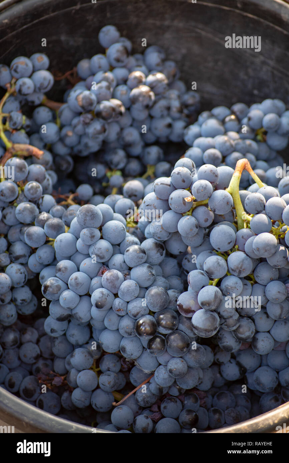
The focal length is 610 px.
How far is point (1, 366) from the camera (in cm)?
34.0
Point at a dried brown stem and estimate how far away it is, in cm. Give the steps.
Pixel: (132, 391)
Endpoints: (114, 406), (154, 374)
Apparent span = √((154 − 114)² + (406 − 374)²) = 51 px
Actual span ≈ 2.7 cm
Distance = focal length × actual span / apparent span = 610 × 2.7 / 51 = 32.3 cm
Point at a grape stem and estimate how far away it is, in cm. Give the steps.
Pixel: (236, 193)
Endpoints: (239, 229), (244, 158)
Apparent span = √((244 − 239)² + (229 − 158)²) = 71 px
Actual span ≈ 3.7 cm
Distance = focal length × actual span / apparent span = 610 × 3.7 / 71 = 31.8 cm
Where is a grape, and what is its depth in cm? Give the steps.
Pixel: (222, 238)
Endpoints: (218, 225), (227, 250)
Apparent span = √((227 − 218)² + (250 − 225)²) = 27 px
Actual span ≈ 1.3 cm
Distance = focal length × actual span / apparent span = 610 × 1.3 / 27 = 29.4 cm
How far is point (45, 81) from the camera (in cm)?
37.5
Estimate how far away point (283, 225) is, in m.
0.31
